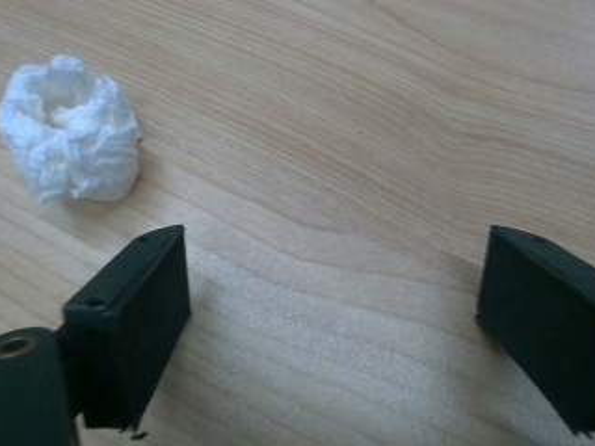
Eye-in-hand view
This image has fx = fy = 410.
Along the viewing direction, how far away is the surface at x=577, y=413? Report lengths in millimeters. Roughly is fine.
Relative to the camera, the surface at x=577, y=413 sits at a depth of 65 millimeters.

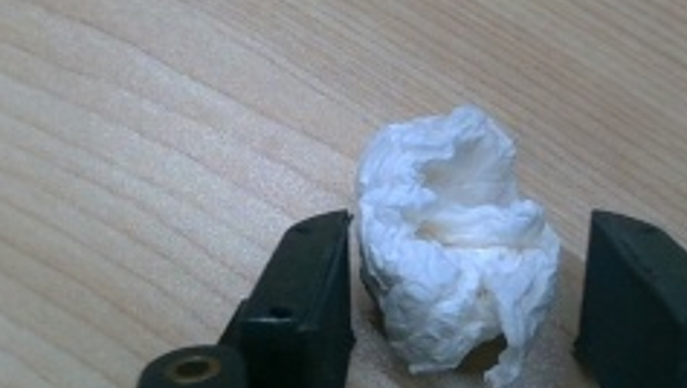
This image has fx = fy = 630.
Along the viewing direction, how far away is the surface at x=294, y=291? Report lengths in millimeters. Roughly is fine.
Relative to the camera, the surface at x=294, y=291 sits at a depth of 74 millimeters.

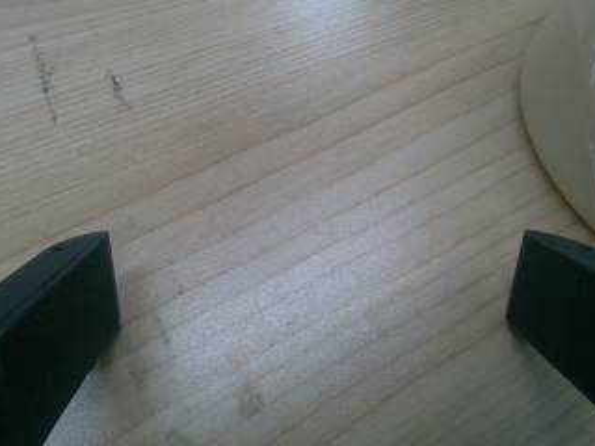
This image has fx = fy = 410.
Along the viewing direction, how far away is the surface at x=39, y=326? Report lengths in millimeters. Roughly is fine.
Relative to the camera, the surface at x=39, y=326 sits at a depth of 63 millimeters.

